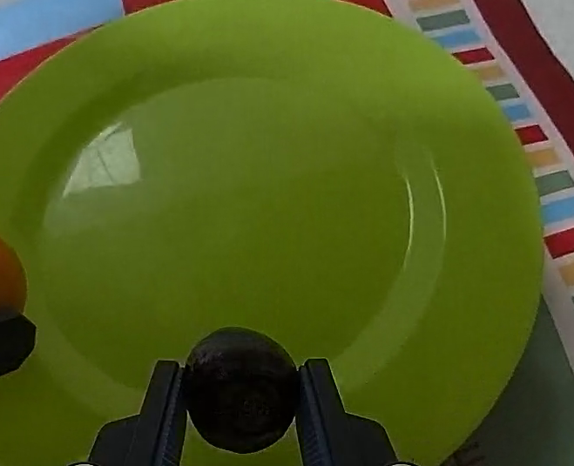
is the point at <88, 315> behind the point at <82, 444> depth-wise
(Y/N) Y
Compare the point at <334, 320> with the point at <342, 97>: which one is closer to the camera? The point at <334, 320> is closer to the camera.
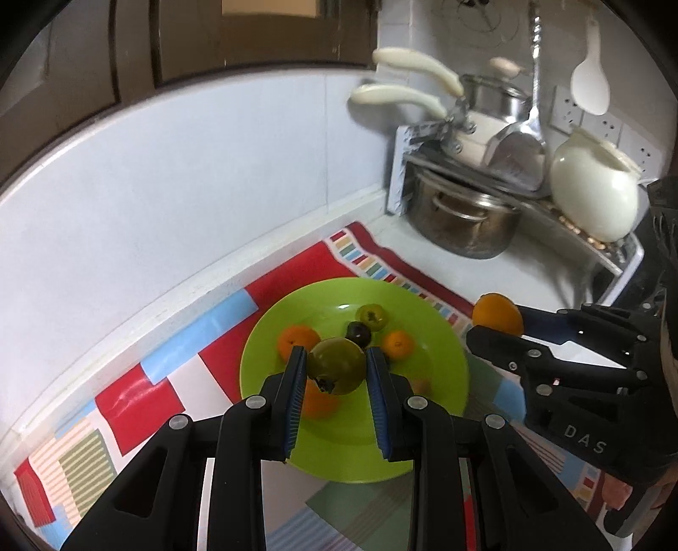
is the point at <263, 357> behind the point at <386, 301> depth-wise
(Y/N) N
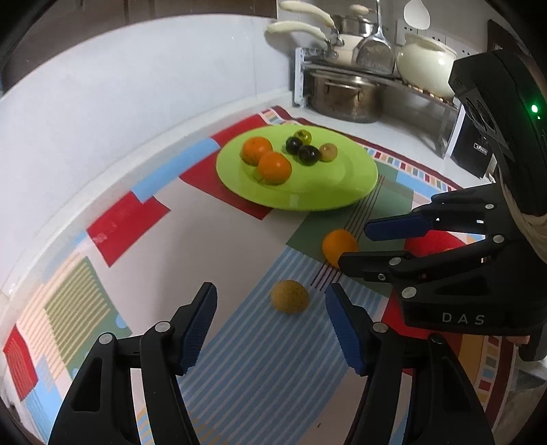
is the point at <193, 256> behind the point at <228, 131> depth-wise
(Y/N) N
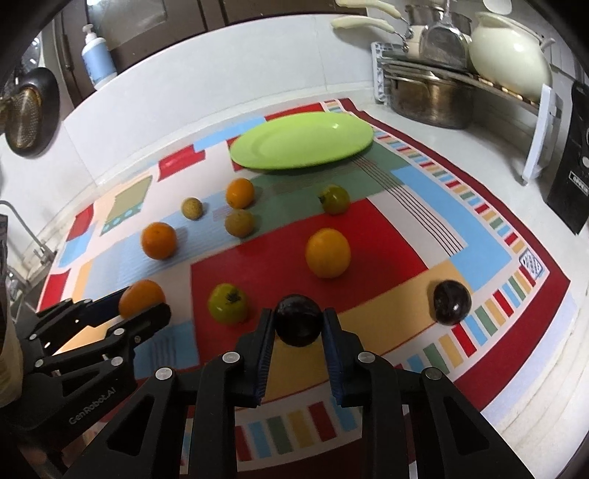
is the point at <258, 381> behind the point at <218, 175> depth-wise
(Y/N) N
